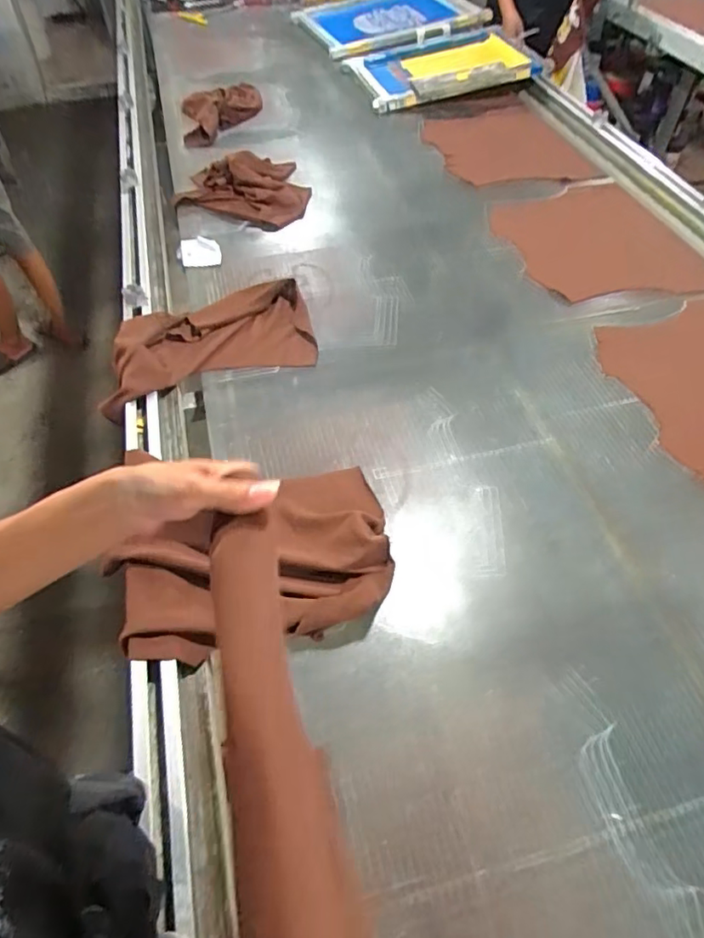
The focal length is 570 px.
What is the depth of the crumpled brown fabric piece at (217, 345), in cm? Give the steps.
Endpoints: (99, 408), (317, 345)
Physical size ≈ 40.6 cm
Size in the image = sqrt((317 - 99)^2 + (408 - 345)^2) = 227 px
Distance from the camera = focal length * physical size / size in the image = 570 * 40.6 / 227 = 101.9 cm
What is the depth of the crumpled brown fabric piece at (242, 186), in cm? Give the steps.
Endpoints: (192, 177), (307, 205)
Physical size ≈ 28.0 cm
Size in the image = sqrt((307 - 192)^2 + (205 - 177)^2) = 118 px
Distance from the camera = focal length * physical size / size in the image = 570 * 28.0 / 118 = 135.3 cm
